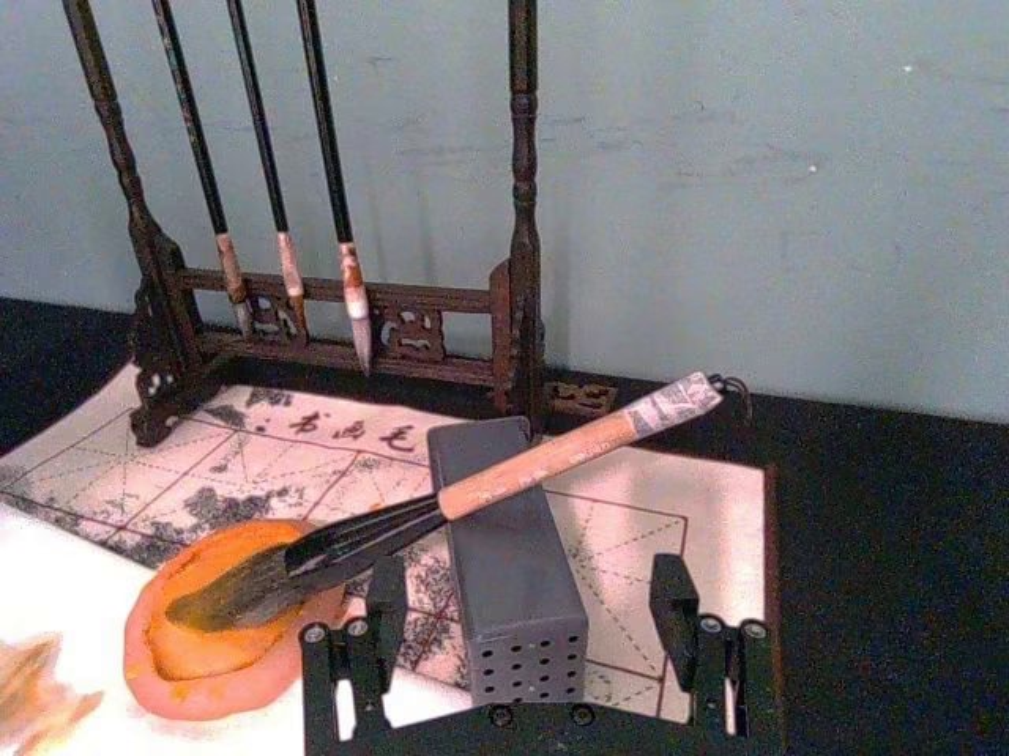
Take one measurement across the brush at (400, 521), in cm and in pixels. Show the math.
True span ~ 23.8 cm
Edges: (184, 624), (705, 376)
Apparent span = sqrt((705 - 184)**2 + (624 - 376)**2) = 577 px
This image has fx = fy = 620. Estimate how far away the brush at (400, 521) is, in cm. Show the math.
Depth = focal length * true span / apparent span = 620 * 23.8 / 577 = 25.6 cm
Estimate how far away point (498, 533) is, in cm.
24.7
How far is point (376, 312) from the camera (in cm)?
37.1
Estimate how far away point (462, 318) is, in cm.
50.2
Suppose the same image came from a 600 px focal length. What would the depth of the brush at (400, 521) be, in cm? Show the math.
Depth = focal length * true span / apparent span = 600 * 23.8 / 577 = 24.7 cm
